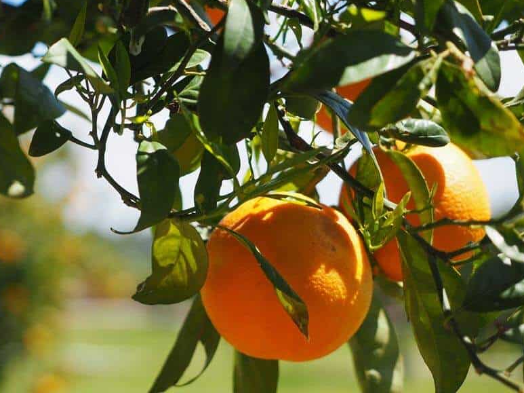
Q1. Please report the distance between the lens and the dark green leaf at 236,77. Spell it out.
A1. forty-seven centimetres

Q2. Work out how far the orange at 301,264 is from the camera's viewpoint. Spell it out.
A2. sixty-one centimetres

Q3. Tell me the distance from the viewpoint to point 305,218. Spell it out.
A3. sixty-two centimetres

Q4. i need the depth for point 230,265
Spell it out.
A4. sixty-two centimetres

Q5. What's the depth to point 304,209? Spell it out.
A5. sixty-three centimetres

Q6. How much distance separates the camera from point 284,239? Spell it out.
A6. sixty-one centimetres

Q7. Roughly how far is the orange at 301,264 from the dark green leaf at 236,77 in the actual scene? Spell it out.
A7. seventeen centimetres

